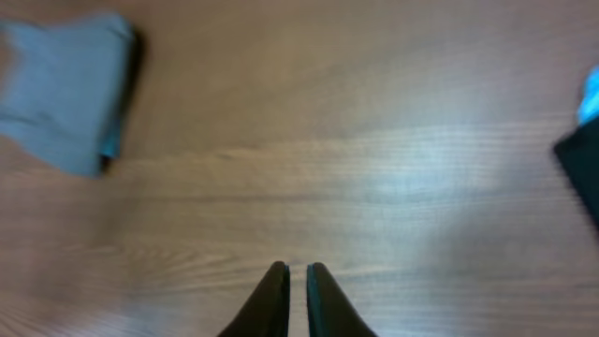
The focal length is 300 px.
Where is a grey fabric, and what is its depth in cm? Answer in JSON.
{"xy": [67, 71], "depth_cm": 55.0}
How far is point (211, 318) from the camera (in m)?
0.47
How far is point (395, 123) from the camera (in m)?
0.38
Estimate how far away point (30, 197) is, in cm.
71.5
